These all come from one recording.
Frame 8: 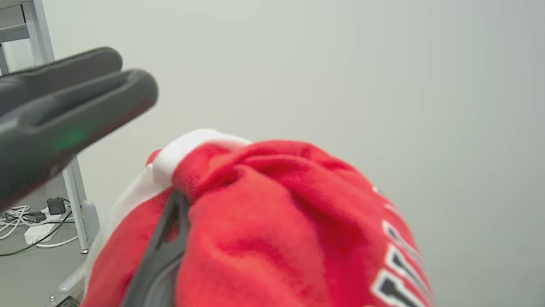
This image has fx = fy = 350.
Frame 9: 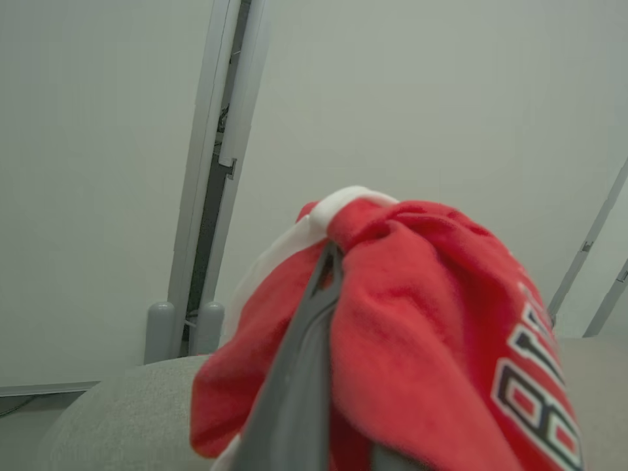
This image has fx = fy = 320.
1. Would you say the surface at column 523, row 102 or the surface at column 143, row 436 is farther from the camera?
The surface at column 523, row 102
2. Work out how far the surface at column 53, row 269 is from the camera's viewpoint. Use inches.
19.0 inches
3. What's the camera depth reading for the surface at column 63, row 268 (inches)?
19.2 inches
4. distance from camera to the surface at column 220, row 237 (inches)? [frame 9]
21.3 inches
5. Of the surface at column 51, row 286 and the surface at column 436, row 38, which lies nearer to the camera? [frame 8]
The surface at column 436, row 38
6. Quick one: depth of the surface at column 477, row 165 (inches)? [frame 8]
22.9 inches
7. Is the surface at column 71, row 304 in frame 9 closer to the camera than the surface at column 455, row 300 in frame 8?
Yep
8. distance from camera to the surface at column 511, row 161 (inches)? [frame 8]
22.4 inches
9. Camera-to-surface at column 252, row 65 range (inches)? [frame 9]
17.7 inches
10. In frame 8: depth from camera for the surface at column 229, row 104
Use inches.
25.3 inches
